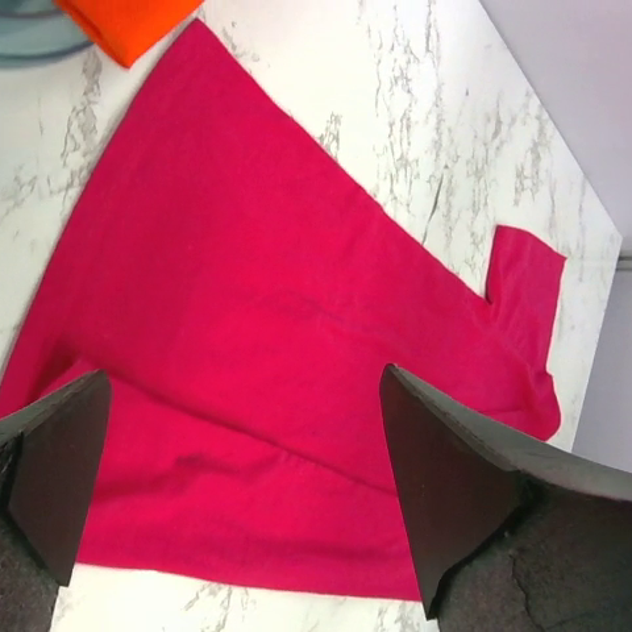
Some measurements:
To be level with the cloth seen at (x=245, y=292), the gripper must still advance 16.4 centimetres.
